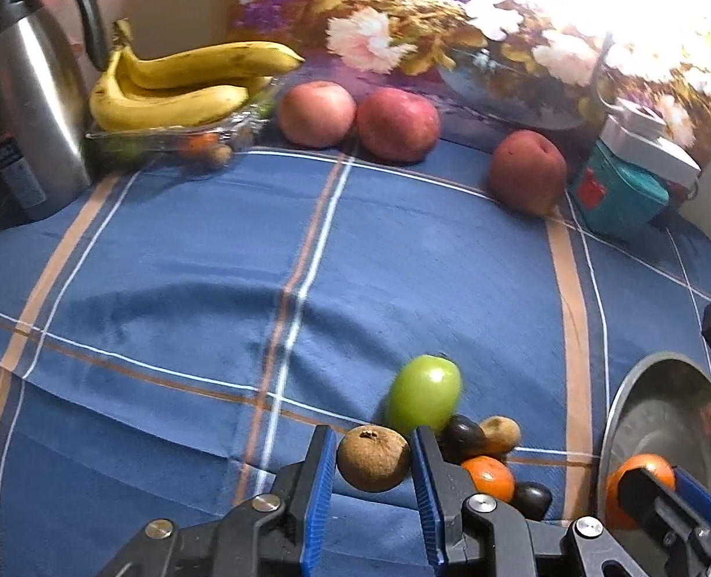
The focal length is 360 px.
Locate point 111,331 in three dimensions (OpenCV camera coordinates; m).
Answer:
(-0.173, 0.024, 0.209)

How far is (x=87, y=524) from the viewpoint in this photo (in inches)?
5.38

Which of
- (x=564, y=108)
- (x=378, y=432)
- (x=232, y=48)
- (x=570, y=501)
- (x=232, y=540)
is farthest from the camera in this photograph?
(x=564, y=108)

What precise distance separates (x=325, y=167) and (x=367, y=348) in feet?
0.586

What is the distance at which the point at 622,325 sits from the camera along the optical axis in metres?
0.253

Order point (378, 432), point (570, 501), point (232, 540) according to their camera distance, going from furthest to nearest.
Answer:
point (570, 501)
point (378, 432)
point (232, 540)

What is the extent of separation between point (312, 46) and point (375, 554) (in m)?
0.434

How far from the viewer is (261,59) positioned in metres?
0.260

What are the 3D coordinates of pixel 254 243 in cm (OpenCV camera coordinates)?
(-7.5, -3.5, 26.0)

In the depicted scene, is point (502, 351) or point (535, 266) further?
point (535, 266)

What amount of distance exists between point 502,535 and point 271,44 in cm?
35.5

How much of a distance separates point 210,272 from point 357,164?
6.58 inches

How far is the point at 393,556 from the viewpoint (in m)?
0.154

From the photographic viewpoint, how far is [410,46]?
30.1 centimetres

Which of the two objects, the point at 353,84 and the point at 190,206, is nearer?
the point at 190,206

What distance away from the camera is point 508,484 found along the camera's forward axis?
0.156 meters

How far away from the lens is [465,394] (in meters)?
0.210

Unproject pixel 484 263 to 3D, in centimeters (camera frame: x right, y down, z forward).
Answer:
(10.1, -2.2, 26.8)

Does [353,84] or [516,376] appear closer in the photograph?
[516,376]

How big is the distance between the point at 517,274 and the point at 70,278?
1.210 feet

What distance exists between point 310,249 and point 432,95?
0.736 ft

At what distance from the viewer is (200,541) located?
0.059 metres

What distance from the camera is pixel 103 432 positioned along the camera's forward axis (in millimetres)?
171
